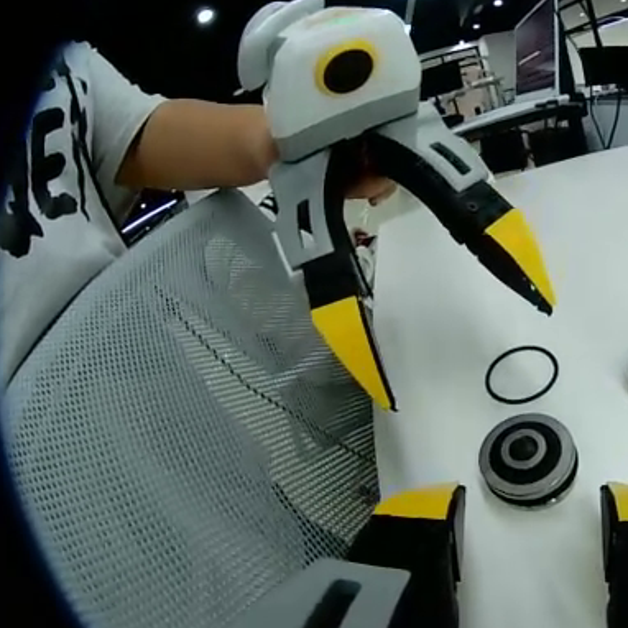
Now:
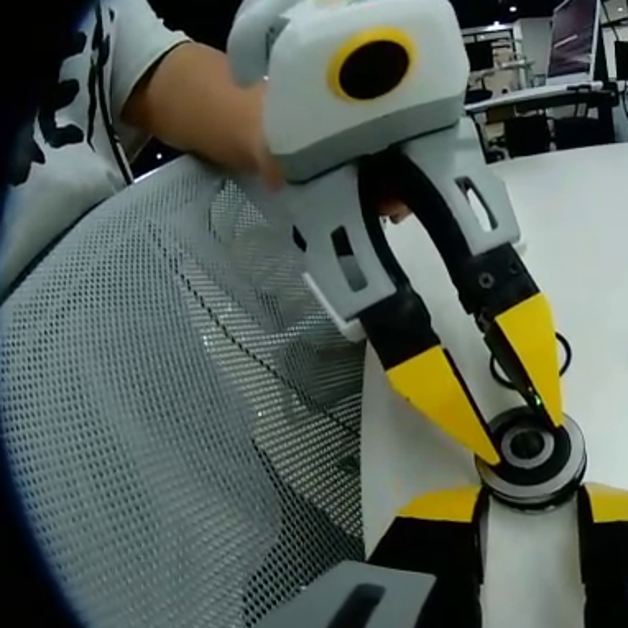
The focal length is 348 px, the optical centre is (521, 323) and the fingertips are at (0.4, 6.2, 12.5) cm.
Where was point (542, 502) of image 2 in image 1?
[538, 498]
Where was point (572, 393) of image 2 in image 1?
[561, 401]
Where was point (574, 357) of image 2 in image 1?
[560, 371]
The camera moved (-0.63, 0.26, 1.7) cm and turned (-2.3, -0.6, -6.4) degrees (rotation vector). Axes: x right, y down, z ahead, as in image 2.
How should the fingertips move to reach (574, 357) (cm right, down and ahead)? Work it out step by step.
Same point in image 1: (560, 371)
Lens distortion: small
Without the rotation = (560, 371) rotated by (2.3, 0.6, 6.4) degrees = (559, 361)
Disparity in x = 559 - 574 = -15 px
Pixels from centre = 559 - 521 = 38 px
Depth = (focal length * move right - pixels from centre * move ahead) / disparity = (348 * (-0.63) - 38 * 1.7) / (-15) = (-219.24 - 64.6) / (-15) = -283.84 / (-15) = 18.9 cm
Right of the camera = (x - centre x) * depth / focal length = (574 - 521) * 18.9 / 348 = 2.9 cm
Down from the camera = (y - centre y) * depth / focal length = (357 - 323) * 18.9 / 348 = 1.8 cm
From the fingertips = (right, down, depth) - fingertips = (2.9, 1.8, 18.9) - (0.4, 6.2, 12.5) = (2.5, -4.4, 6.4) cm
Is that point where the fingertips would close? no
